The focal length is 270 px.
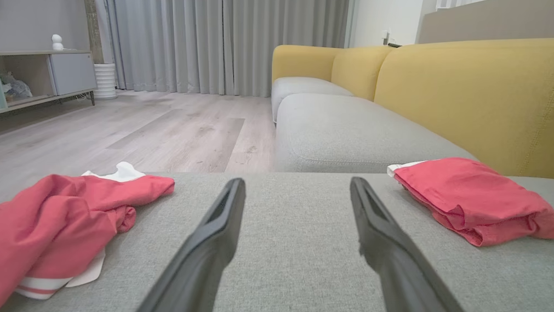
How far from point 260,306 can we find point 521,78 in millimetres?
869

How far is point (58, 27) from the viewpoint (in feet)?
8.49

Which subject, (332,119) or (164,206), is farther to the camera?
(332,119)

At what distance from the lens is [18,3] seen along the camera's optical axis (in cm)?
215.6

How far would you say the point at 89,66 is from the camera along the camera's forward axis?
98.48 inches

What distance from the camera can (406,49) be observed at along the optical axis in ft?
4.54

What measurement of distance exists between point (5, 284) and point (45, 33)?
3138mm

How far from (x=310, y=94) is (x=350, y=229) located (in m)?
1.36

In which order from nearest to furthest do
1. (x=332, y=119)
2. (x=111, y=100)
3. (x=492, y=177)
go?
1. (x=492, y=177)
2. (x=332, y=119)
3. (x=111, y=100)

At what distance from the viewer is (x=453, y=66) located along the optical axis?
93.6 cm

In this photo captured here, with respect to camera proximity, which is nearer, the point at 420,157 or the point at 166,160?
the point at 420,157

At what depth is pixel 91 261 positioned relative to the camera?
0.26 metres

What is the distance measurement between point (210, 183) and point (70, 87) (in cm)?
253.5

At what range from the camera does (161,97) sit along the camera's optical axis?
3206mm

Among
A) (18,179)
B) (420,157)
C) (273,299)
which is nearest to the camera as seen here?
(273,299)

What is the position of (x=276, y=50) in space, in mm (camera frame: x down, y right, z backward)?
(-1112, -1, -2858)

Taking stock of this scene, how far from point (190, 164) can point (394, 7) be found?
6.381 feet

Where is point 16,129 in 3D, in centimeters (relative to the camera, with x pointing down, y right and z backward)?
(-18.4, -178.0, -188.3)

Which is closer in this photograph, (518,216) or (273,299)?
(273,299)

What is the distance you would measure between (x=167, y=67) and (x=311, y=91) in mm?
2515

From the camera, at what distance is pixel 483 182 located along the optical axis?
1.085ft

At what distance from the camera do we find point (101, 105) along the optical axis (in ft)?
8.79

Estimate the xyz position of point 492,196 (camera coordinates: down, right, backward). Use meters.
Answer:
(0.049, 0.259, -0.298)
